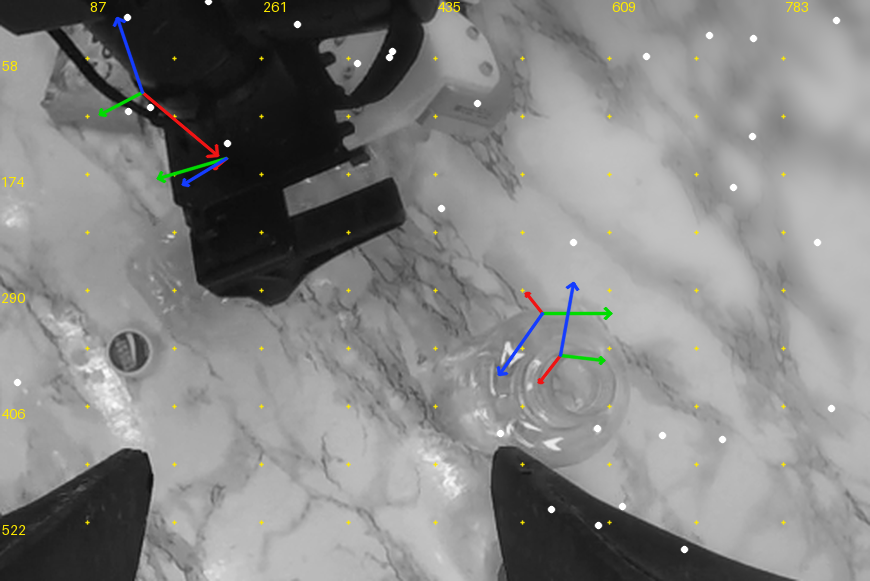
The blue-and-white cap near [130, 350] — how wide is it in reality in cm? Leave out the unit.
2.8
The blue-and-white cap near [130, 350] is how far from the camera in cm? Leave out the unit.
40.5
